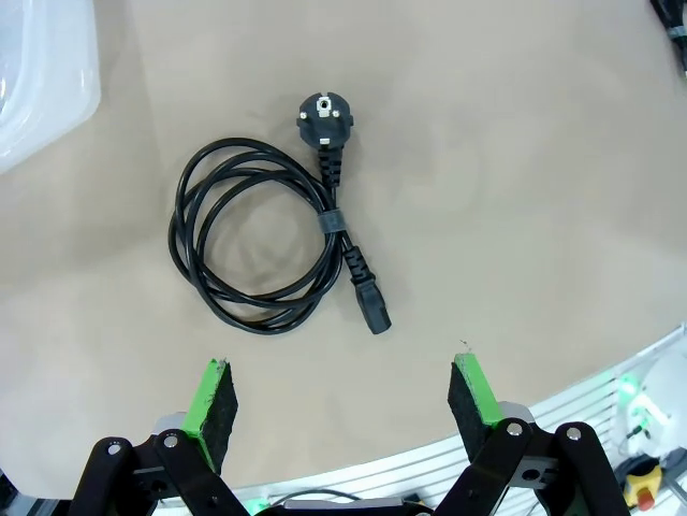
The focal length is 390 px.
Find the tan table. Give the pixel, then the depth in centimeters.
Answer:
(514, 215), 28.5 centimeters

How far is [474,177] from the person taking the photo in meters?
0.28

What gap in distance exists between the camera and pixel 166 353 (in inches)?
11.50

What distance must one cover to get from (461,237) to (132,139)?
26.0 centimetres

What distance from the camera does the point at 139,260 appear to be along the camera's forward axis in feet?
0.90

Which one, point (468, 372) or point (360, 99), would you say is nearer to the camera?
point (468, 372)

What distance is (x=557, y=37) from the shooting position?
251 mm

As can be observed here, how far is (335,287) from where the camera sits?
289 millimetres

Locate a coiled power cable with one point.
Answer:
(263,247)

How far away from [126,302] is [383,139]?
0.24m

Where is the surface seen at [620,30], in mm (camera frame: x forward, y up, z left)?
(249, 223, -265)

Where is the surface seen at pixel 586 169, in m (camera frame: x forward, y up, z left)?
(0.279, 0.082, -0.209)

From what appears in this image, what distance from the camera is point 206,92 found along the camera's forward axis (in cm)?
24.9

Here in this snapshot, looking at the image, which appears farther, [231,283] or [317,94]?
[231,283]

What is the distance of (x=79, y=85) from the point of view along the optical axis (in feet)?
0.76

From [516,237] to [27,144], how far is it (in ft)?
1.36

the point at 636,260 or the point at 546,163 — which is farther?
the point at 636,260

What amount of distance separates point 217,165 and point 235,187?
0.090ft

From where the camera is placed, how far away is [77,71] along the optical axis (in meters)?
0.23
